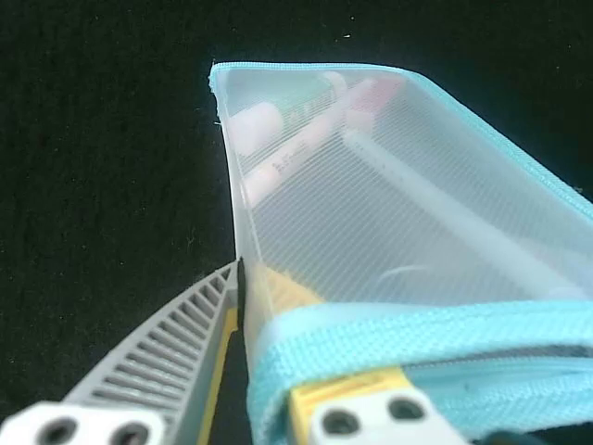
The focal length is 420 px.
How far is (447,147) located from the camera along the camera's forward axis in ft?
0.802

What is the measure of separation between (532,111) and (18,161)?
32.8cm

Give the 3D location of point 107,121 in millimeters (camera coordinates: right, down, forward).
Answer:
(-108, -58, 257)

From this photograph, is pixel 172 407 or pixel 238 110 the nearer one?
pixel 172 407

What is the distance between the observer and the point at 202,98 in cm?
26.4

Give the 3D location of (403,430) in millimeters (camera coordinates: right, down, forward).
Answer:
(19, 34, 67)

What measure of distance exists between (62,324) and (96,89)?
141 mm

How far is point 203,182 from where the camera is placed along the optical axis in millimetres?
259

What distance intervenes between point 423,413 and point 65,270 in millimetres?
232

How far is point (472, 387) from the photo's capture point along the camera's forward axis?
0.115 meters

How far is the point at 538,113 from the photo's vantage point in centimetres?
28.6

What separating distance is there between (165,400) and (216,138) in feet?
0.651

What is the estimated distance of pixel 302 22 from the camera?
0.901 feet

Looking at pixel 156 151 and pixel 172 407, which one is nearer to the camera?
pixel 172 407

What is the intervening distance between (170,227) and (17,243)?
8.8 centimetres

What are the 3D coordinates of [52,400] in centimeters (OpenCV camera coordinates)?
(-13.3, 10.4, 24.0)

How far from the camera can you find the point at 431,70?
28.1cm

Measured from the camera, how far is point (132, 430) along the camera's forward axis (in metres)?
0.071

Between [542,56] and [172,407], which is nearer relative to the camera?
[172,407]

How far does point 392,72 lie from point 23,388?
0.959 ft

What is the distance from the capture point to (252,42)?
0.886 ft
